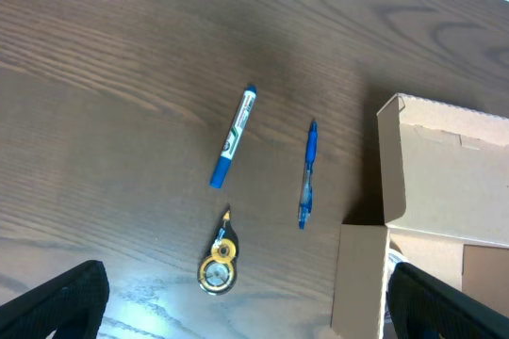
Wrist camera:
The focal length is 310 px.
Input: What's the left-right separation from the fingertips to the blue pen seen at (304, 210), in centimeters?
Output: My estimate is 7.7 centimeters to the right.
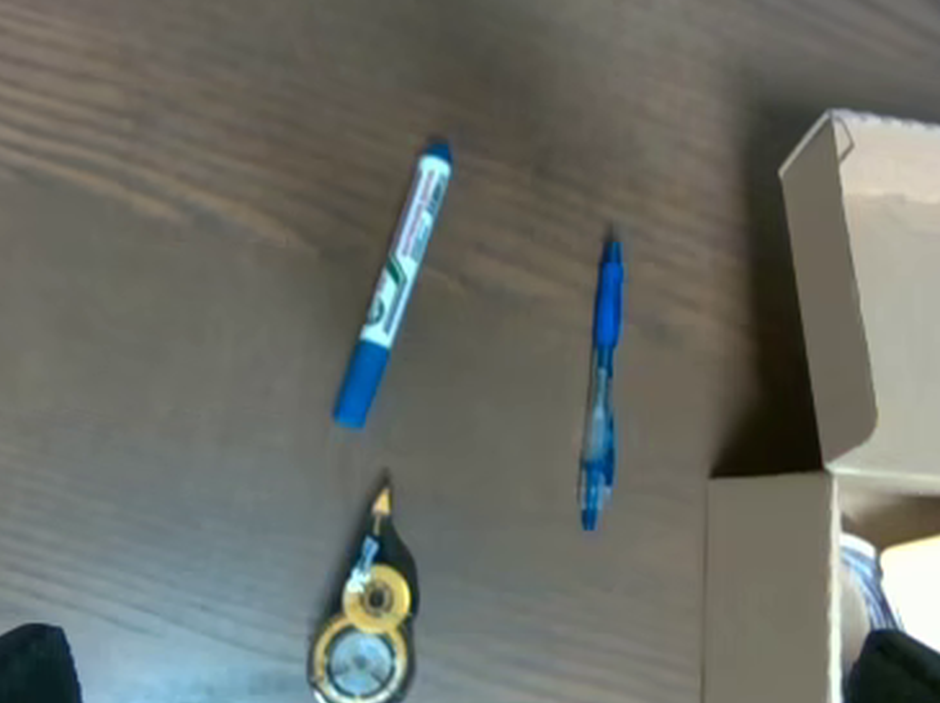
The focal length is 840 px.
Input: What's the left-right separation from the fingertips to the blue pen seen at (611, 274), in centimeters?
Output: My estimate is 7.7 centimeters to the right.
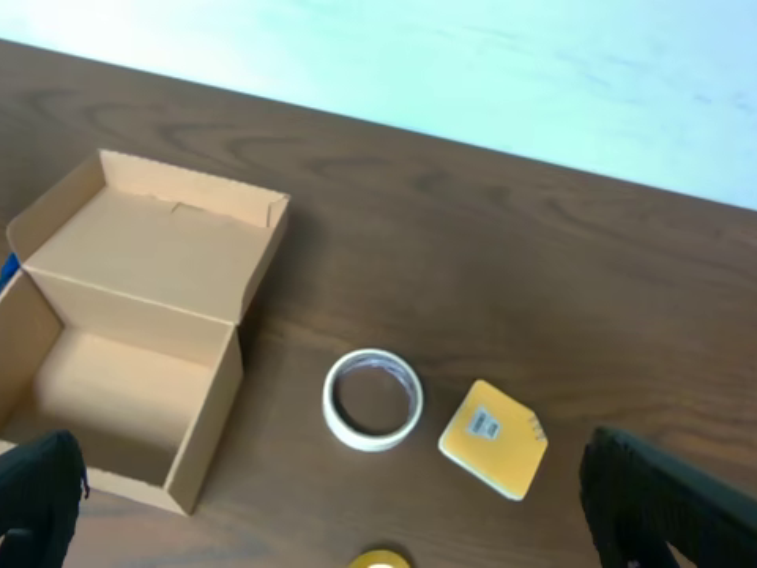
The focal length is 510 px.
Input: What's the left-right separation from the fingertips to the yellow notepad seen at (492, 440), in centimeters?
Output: My estimate is 14.5 centimeters to the right.
